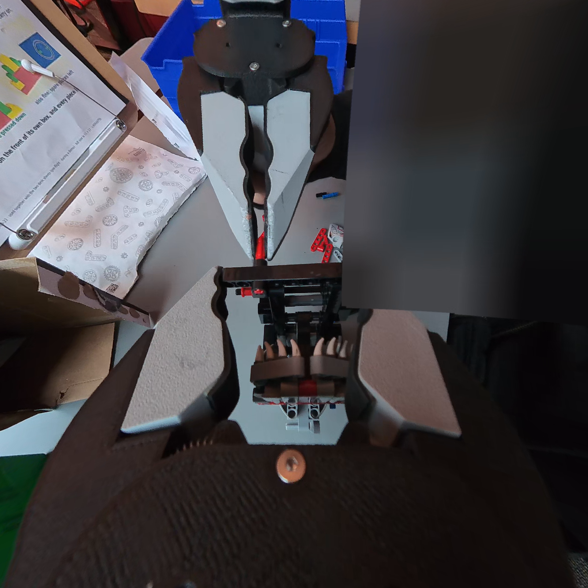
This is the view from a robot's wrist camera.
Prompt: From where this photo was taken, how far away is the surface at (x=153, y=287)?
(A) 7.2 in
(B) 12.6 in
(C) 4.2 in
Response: B

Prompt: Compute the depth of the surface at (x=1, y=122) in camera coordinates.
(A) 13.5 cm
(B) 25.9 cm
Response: B

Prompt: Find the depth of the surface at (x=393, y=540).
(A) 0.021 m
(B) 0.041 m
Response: B

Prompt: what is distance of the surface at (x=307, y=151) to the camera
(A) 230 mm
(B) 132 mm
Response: B

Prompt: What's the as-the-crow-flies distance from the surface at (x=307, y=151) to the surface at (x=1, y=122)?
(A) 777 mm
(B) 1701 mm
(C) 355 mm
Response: C

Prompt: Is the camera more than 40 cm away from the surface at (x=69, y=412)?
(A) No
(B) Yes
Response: A

